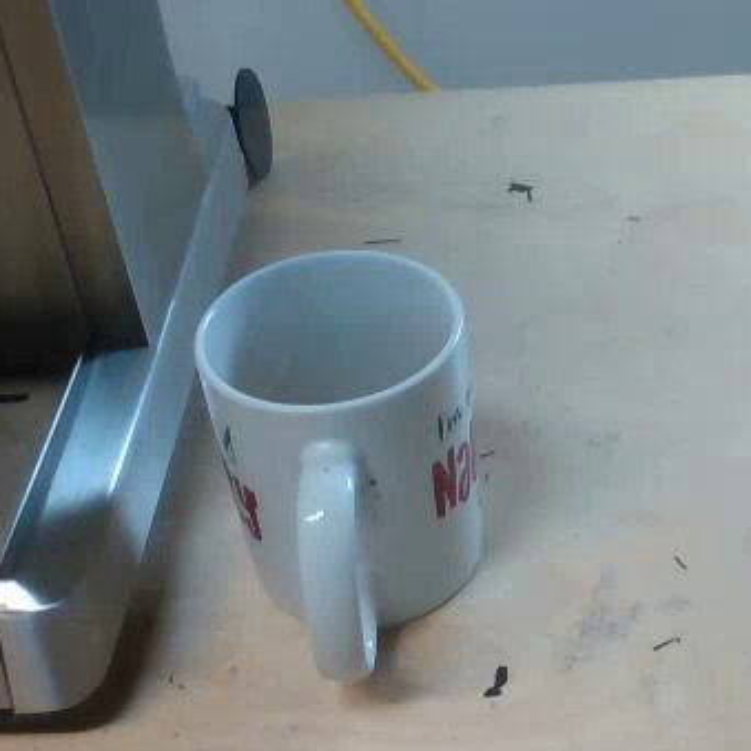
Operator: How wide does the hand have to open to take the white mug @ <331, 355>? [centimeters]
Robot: 7.6cm wide.
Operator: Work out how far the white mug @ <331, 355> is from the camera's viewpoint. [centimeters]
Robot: Estimated at 45.3cm.
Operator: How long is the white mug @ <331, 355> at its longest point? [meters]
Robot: It comes to about 0.121m.
